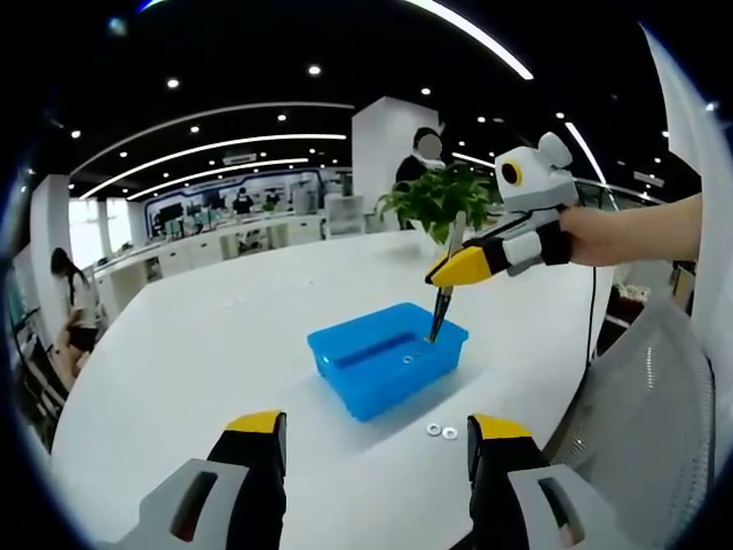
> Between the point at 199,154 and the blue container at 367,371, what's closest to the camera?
The blue container at 367,371.
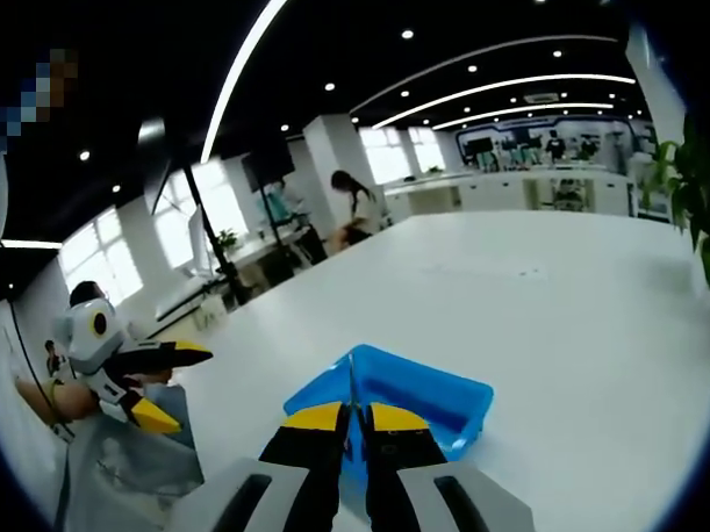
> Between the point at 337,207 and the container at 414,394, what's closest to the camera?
The container at 414,394.
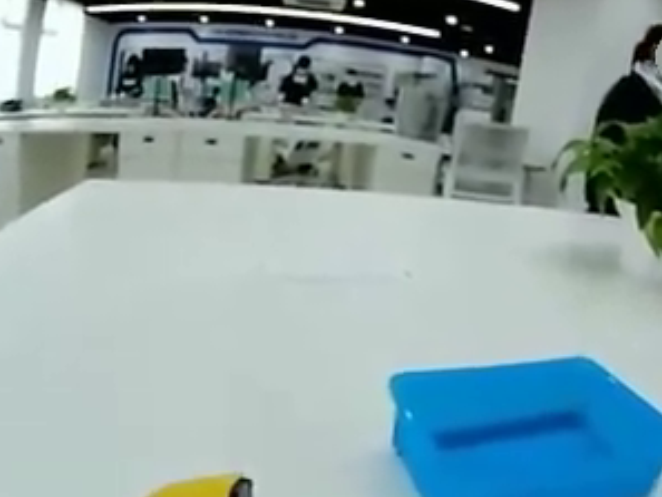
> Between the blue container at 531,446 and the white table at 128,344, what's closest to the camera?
The blue container.
